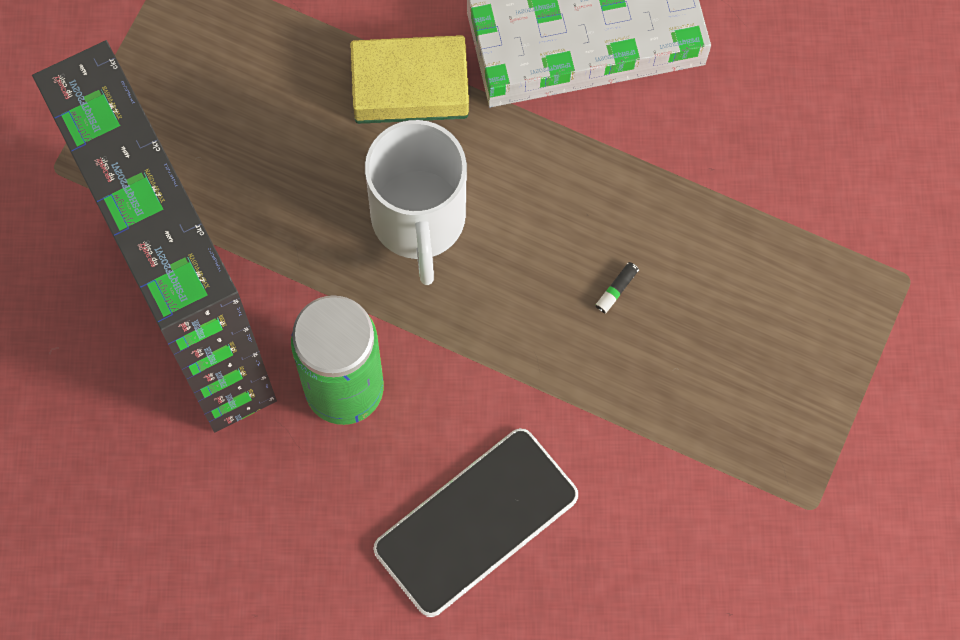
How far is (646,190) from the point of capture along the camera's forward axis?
60.44 inches

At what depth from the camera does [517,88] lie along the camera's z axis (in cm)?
152.7

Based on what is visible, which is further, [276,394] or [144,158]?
[276,394]

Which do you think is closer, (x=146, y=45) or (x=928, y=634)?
(x=928, y=634)

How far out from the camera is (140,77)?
155.6cm

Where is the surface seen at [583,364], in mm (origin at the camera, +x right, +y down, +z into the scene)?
(79, 34, 1495)

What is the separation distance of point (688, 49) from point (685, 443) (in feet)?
1.017

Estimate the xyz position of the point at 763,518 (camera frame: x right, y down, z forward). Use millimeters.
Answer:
(213, 149, 1464)

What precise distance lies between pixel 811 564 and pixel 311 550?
373 mm

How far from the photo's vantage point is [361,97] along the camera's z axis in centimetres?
151.9

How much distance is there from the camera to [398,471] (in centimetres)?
147.0

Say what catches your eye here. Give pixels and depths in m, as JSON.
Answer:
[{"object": "battery", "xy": [617, 287], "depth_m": 1.502}, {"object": "mug", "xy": [417, 182], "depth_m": 1.530}]

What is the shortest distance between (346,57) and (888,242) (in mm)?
454

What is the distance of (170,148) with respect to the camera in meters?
1.539

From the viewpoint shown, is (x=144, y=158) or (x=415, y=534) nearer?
(x=144, y=158)

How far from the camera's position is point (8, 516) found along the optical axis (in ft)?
4.777

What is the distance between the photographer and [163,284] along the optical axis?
3.971ft

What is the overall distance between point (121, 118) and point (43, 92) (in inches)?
2.11
